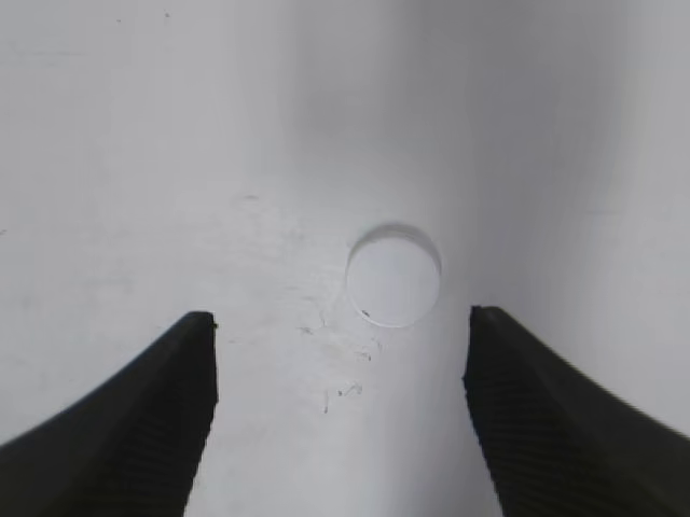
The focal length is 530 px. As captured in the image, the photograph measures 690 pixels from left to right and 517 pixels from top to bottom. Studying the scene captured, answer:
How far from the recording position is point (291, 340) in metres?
0.234

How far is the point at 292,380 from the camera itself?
239 mm

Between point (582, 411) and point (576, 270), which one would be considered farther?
point (576, 270)

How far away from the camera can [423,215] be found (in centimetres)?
21.3

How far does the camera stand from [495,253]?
0.701 feet

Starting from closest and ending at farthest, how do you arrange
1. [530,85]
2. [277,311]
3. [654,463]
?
1. [654,463]
2. [530,85]
3. [277,311]

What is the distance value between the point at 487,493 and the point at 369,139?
16.8 cm

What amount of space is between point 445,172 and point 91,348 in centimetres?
17.9

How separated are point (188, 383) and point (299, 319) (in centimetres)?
13.1

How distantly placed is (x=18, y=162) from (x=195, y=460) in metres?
0.179

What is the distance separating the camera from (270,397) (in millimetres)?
243

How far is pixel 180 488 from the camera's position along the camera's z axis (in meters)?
0.099

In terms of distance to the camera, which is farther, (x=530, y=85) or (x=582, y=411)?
(x=530, y=85)

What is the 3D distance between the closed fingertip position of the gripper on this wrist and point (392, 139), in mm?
109

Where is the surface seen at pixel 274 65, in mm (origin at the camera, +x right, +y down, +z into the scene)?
(-28, -67, 204)

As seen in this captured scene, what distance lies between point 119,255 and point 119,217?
0.018 m

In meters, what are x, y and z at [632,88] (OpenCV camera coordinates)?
(0.102, -0.054, 0.191)

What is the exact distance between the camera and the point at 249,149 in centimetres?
21.4

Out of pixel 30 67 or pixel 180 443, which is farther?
pixel 30 67

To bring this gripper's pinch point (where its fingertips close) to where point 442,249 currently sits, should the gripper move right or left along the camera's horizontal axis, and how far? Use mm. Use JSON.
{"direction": "right", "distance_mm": 40}

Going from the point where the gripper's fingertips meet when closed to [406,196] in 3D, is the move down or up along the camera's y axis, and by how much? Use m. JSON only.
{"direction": "up", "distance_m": 0.042}

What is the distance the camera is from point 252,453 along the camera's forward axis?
0.824ft

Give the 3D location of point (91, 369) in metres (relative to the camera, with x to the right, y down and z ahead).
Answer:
(-0.120, 0.061, 0.250)

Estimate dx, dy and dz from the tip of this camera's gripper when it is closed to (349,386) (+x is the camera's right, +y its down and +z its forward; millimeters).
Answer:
(2, 40, 115)

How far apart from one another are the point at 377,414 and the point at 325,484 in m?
0.046

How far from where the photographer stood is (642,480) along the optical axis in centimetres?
6.1

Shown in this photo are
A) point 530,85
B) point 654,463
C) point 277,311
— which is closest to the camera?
point 654,463
